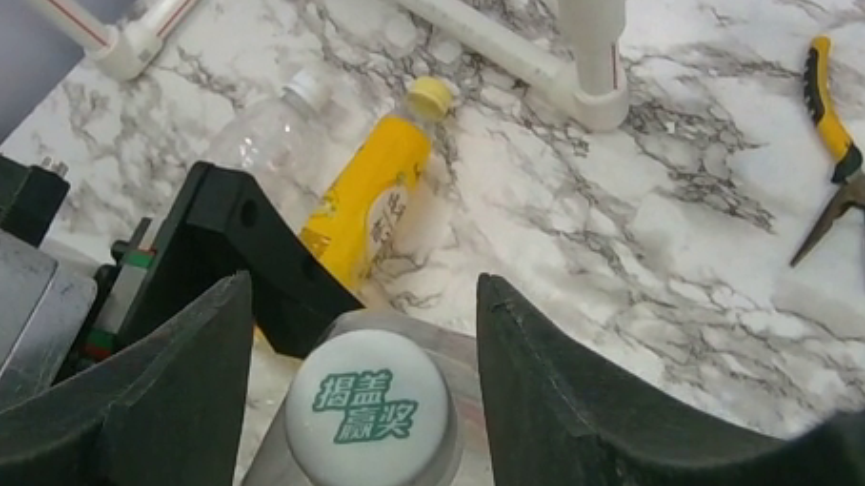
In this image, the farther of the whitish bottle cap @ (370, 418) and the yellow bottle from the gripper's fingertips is the yellow bottle.
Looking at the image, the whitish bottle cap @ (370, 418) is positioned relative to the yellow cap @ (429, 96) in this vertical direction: down.
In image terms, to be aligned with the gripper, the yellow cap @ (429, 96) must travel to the left.
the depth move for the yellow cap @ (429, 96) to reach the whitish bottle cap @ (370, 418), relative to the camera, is closer
